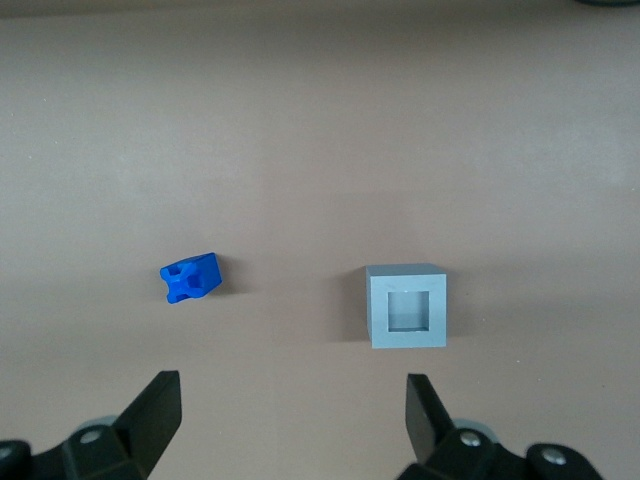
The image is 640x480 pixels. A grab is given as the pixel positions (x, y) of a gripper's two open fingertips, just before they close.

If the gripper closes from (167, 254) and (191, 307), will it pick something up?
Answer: Yes

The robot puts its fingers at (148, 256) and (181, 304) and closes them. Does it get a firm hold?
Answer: No

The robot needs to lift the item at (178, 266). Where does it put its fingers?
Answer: [[170, 256], [203, 303]]

